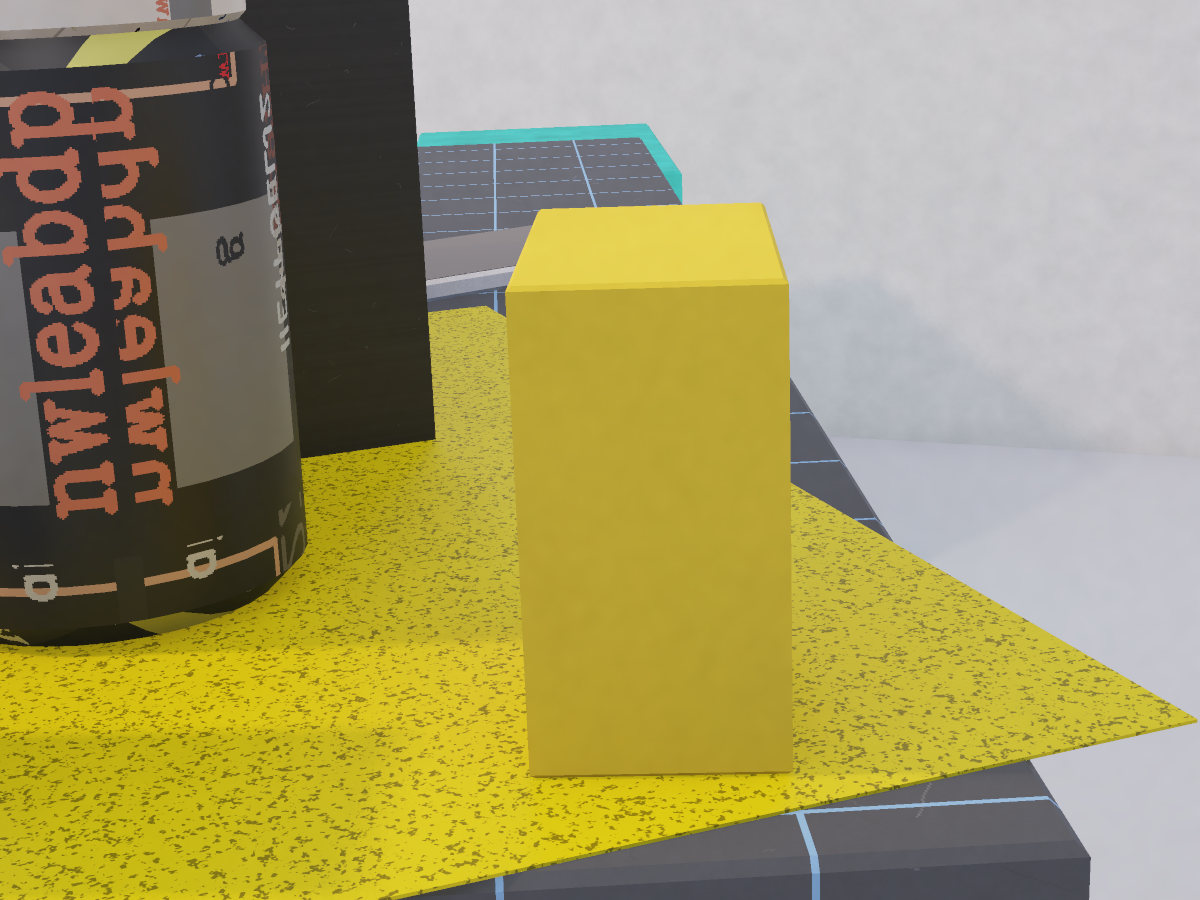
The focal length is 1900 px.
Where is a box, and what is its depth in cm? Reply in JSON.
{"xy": [653, 490], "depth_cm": 30.3}
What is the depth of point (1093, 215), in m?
3.517
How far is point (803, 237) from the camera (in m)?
3.709
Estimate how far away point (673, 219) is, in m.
0.350
